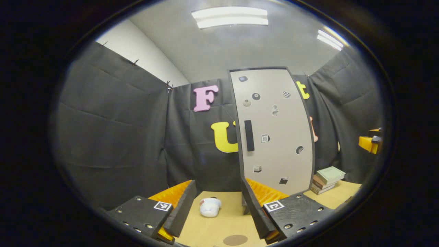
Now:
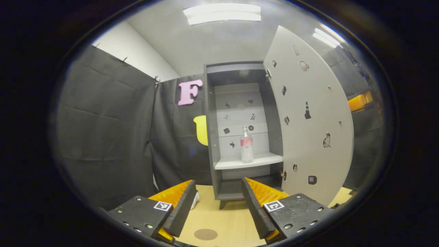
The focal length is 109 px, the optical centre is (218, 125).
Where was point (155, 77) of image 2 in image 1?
[168, 82]
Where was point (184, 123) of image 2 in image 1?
[200, 129]
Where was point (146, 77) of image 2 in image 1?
[158, 81]
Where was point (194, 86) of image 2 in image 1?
[210, 92]
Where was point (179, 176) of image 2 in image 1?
[196, 184]
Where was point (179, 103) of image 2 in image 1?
[194, 109]
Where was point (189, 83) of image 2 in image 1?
[204, 88]
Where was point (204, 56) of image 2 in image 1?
[214, 62]
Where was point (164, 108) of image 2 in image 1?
[179, 114]
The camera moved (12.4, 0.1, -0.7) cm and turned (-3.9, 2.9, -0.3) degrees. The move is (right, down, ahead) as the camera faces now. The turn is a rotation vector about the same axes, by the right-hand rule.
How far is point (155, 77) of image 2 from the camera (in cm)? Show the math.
In image 1: (168, 82)
Lens distortion: too large to triangulate
Depth ≈ 125.5 cm
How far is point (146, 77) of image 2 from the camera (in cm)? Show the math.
In image 1: (158, 81)
Lens distortion: too large to triangulate
Depth ≈ 106.6 cm
